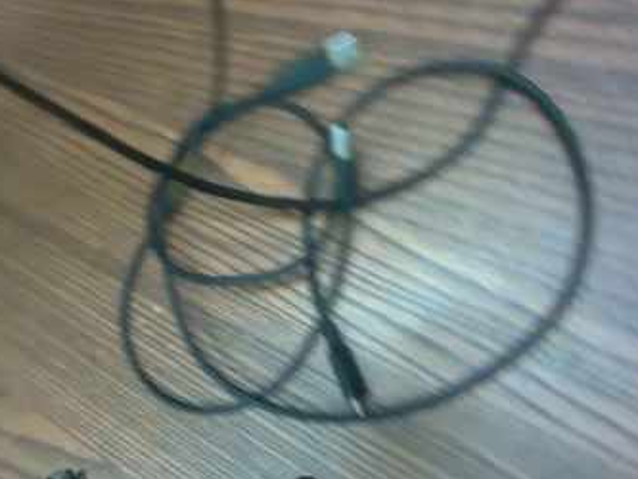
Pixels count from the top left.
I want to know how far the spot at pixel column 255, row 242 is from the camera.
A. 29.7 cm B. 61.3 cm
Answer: A
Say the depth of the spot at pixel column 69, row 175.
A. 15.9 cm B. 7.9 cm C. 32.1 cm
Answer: C
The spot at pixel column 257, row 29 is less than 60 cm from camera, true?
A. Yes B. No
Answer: A
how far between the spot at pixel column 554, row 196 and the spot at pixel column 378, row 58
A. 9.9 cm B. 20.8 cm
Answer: A
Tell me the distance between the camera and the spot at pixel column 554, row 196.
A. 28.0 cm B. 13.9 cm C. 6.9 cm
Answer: A
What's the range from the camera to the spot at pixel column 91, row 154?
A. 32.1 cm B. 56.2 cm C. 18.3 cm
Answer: A
